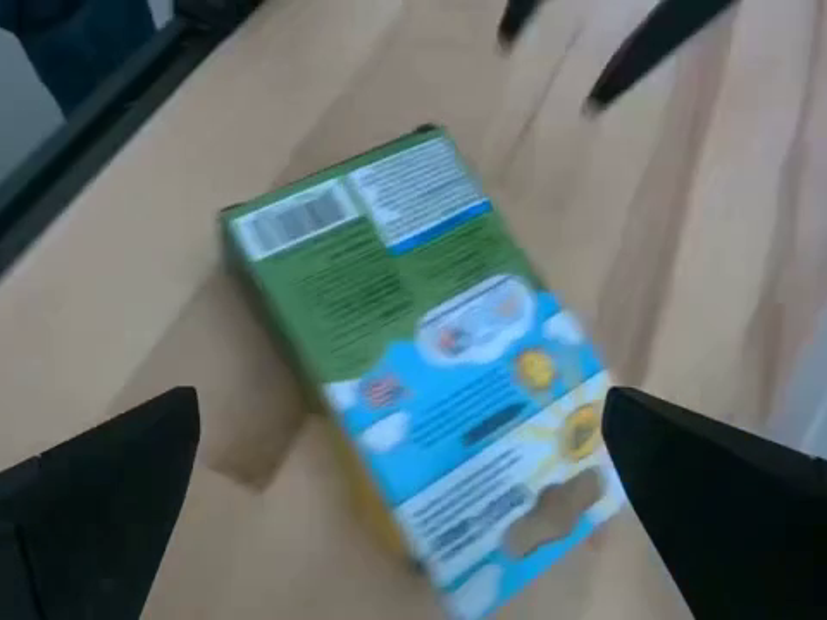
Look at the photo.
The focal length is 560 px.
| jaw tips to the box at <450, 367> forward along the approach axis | 0.03 meters |
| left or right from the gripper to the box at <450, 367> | right |
